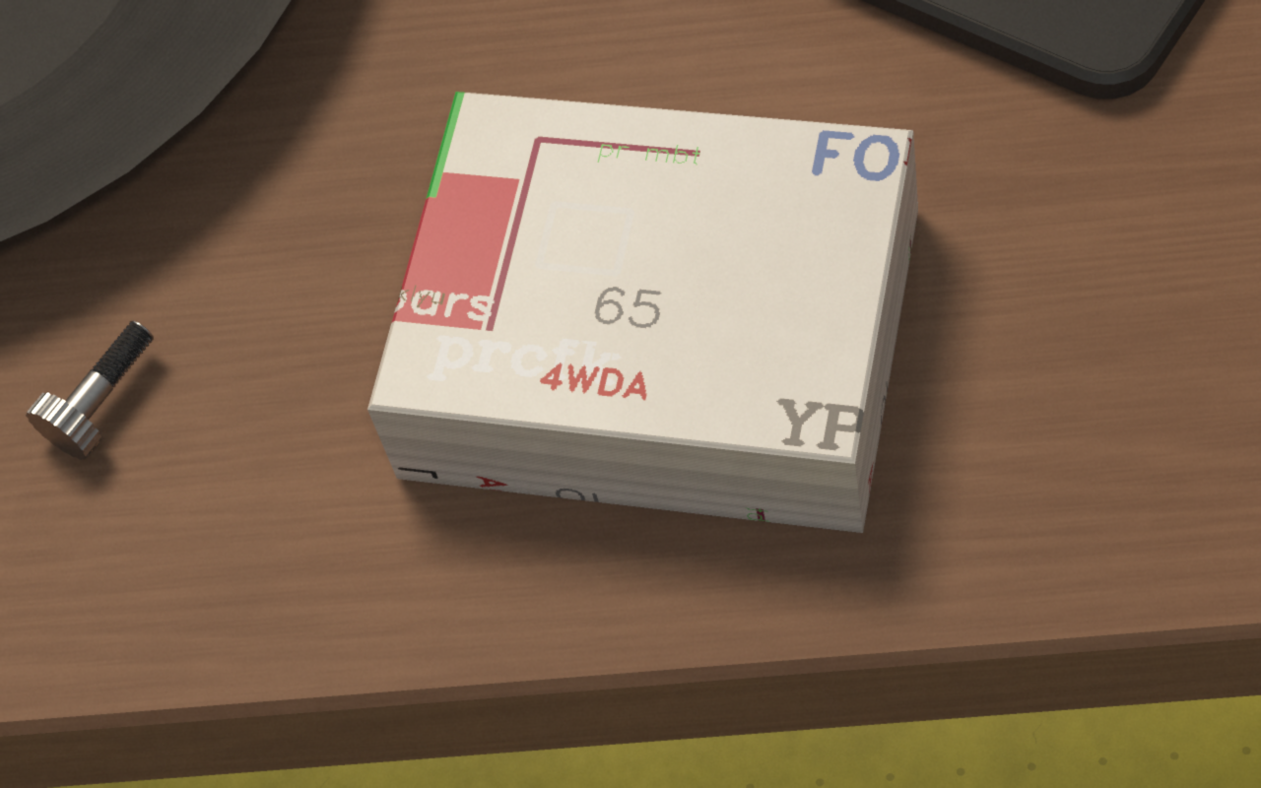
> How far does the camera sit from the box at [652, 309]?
It's roughly 491 mm from the lens.
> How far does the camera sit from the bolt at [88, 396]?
It's roughly 520 mm from the lens.
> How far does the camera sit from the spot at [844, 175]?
It's roughly 501 mm from the lens.
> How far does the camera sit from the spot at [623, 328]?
It's roughly 490 mm from the lens.
